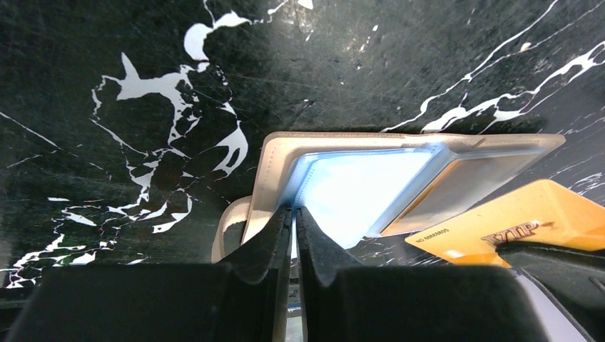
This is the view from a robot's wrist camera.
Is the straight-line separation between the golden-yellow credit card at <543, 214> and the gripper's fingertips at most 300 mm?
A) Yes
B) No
A

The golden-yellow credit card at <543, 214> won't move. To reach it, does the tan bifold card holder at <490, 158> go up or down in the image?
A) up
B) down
B

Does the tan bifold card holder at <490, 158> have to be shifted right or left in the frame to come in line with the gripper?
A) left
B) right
A

